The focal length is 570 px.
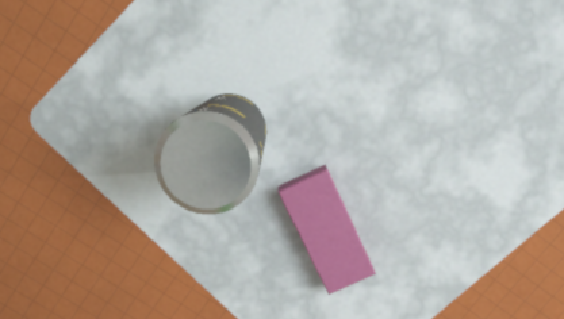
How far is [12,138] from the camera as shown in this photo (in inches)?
16.64

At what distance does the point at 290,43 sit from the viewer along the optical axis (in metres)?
0.409

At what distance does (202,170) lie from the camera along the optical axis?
28.9 centimetres

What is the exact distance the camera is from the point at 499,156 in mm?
422

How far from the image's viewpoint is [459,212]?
43.0cm

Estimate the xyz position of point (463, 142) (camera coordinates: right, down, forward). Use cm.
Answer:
(13.4, -1.2, 42.1)

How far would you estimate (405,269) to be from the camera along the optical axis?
1.439 ft

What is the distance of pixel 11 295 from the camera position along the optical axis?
445 millimetres

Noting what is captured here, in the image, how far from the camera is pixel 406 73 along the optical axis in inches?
16.22
